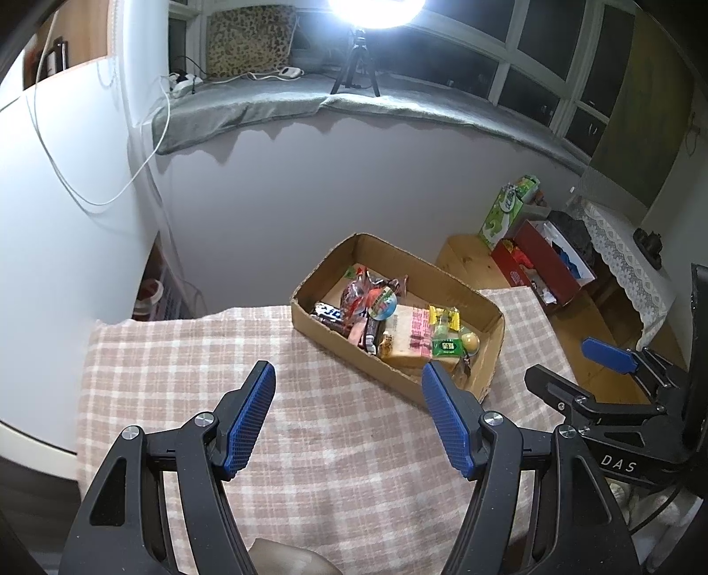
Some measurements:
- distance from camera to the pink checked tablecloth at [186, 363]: 31.1 centimeters
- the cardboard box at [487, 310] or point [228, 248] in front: the cardboard box at [487, 310]
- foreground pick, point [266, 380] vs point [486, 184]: point [266, 380]
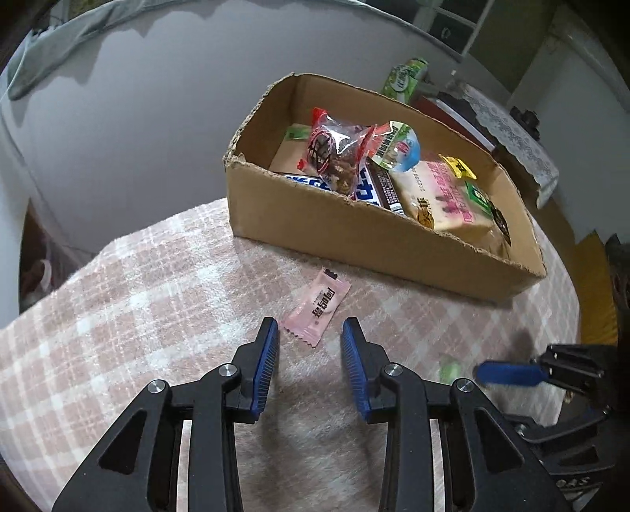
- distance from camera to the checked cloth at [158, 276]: 13.2 centimeters
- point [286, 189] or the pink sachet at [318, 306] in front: point [286, 189]
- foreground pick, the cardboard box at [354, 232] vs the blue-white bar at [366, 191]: the cardboard box
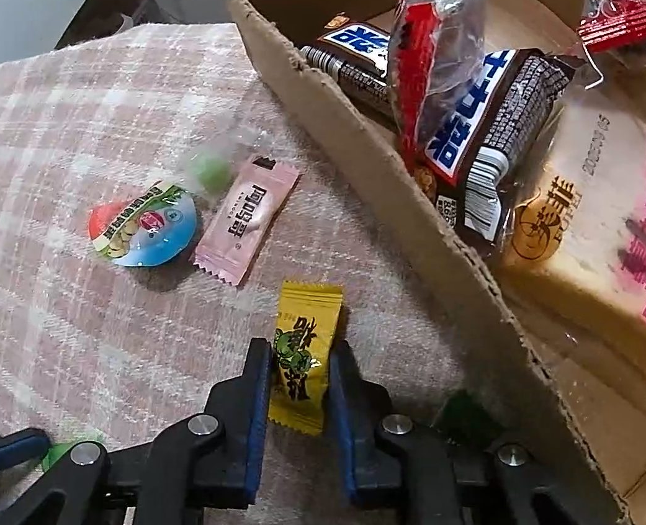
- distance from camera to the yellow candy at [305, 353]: 10.2 centimeters
